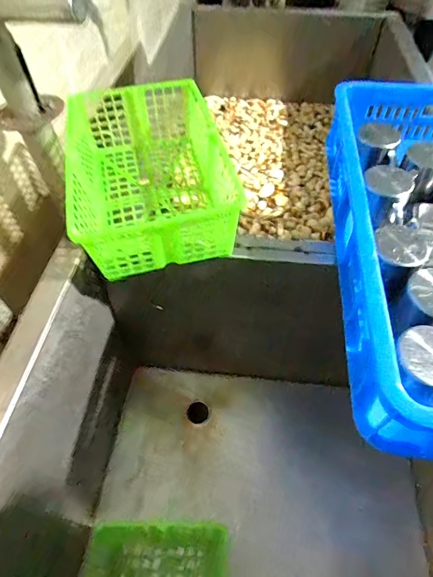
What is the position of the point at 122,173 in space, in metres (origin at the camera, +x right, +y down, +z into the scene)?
(-0.161, -0.198, 0.644)

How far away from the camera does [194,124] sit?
68.7cm

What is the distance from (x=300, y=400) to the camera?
0.80m

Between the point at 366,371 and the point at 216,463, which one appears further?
the point at 216,463

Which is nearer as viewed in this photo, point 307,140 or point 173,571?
point 173,571

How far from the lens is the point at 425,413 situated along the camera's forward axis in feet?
1.16

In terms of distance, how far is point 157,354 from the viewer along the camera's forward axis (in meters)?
0.84

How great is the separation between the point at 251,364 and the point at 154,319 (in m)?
0.23

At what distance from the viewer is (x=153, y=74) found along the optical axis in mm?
1369

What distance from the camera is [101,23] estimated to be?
1.03 metres

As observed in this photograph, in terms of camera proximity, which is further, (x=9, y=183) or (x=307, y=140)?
(x=307, y=140)

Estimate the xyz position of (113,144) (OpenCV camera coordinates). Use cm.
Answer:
(-18.6, -26.1, 67.9)

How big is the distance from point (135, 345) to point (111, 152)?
1.318ft

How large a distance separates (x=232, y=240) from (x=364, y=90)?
15.32 inches

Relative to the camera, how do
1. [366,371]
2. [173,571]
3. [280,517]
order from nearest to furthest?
[366,371]
[173,571]
[280,517]

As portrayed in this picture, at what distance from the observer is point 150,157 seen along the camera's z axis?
0.68m

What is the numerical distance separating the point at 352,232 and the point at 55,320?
40.1 cm

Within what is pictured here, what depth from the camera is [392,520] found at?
67.9 centimetres

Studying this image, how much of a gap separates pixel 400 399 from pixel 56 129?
23.96 inches

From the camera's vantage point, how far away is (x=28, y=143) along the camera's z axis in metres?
0.59

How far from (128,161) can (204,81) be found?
1.00 meters

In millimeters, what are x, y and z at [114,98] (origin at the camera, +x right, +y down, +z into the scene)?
(-172, -320, 631)

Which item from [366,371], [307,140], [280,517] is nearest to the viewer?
[366,371]
